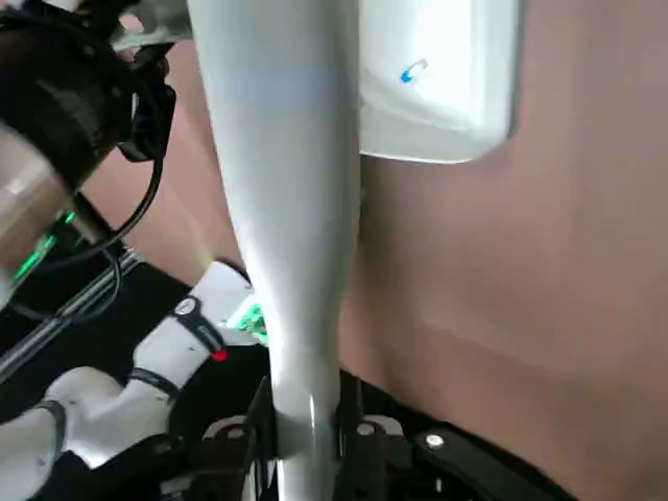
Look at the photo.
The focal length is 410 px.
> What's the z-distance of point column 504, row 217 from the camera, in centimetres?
32.9 cm
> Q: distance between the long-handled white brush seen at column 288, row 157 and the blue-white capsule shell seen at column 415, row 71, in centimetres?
22.3 cm
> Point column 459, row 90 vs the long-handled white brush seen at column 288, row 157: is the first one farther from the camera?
Yes
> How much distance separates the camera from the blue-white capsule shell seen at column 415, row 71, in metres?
0.286 m
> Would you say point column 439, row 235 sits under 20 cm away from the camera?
No
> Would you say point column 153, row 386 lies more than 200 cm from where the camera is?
No
